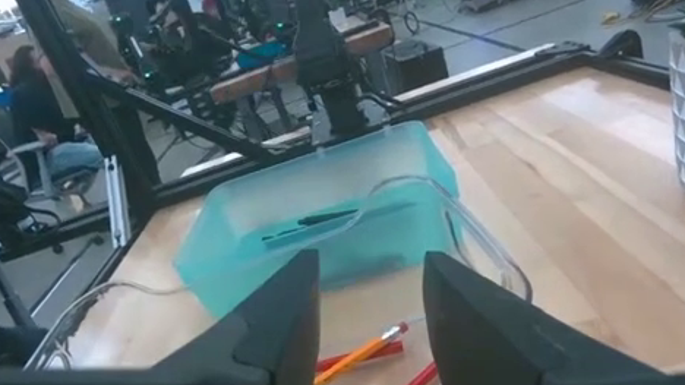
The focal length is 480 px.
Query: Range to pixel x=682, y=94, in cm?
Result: 33.7 cm.
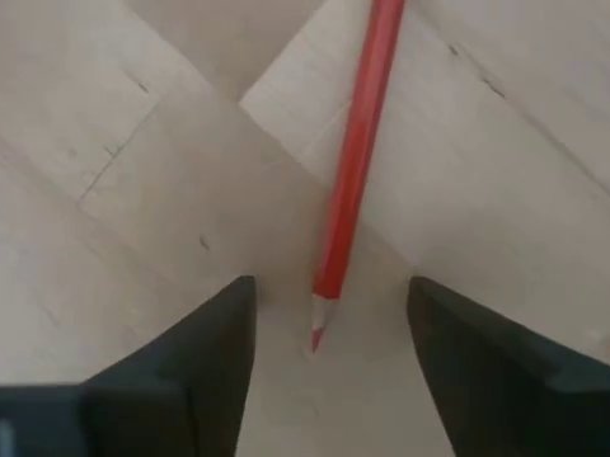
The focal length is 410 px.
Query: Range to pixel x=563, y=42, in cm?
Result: 9.3 cm.
